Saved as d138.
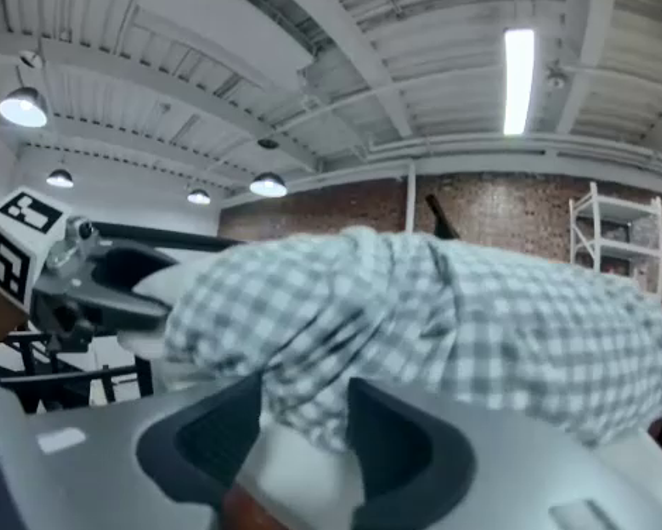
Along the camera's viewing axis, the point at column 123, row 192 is 3.65m out.
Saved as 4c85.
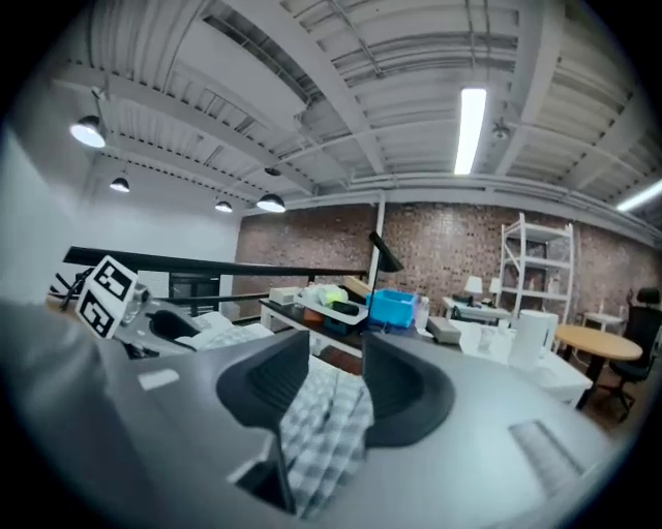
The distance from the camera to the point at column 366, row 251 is 2.99m.
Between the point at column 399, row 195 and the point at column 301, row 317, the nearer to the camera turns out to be the point at column 301, row 317.
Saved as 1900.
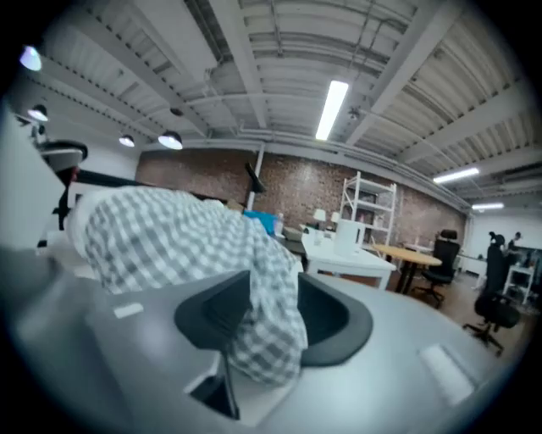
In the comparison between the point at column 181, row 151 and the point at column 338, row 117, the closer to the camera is the point at column 338, row 117.
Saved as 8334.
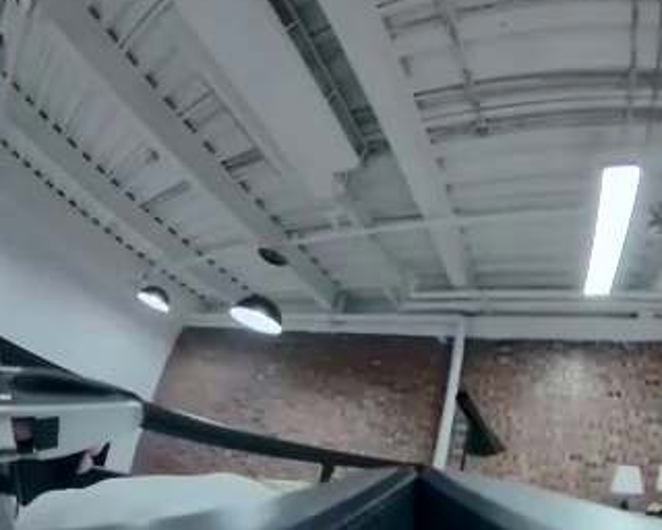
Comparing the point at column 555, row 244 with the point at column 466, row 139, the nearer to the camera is the point at column 466, row 139.
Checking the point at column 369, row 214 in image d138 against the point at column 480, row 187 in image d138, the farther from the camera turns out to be the point at column 369, row 214 in image d138.
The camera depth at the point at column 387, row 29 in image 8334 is 1.63m.
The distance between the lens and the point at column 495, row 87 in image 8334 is 1.62m.
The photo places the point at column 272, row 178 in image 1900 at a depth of 3.04m.
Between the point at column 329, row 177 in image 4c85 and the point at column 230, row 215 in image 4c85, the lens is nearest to the point at column 329, row 177 in image 4c85.
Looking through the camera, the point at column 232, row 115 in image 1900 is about 2.29m away.
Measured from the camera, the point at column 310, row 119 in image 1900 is 2.32m away.
